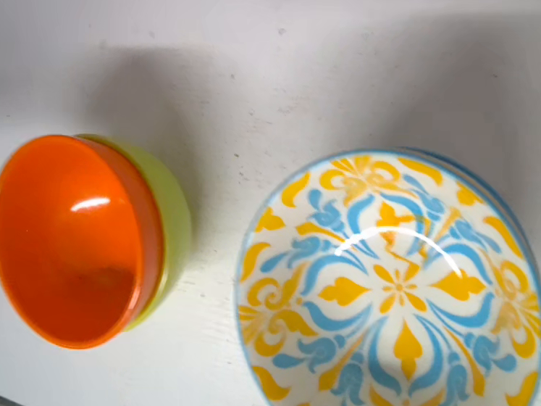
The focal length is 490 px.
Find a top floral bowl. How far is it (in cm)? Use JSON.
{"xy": [387, 278], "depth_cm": 22.9}
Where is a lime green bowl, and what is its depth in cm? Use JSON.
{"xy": [174, 214], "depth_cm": 28.3}
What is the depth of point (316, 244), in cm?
23.1
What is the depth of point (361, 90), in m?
0.273
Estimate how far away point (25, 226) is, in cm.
28.8
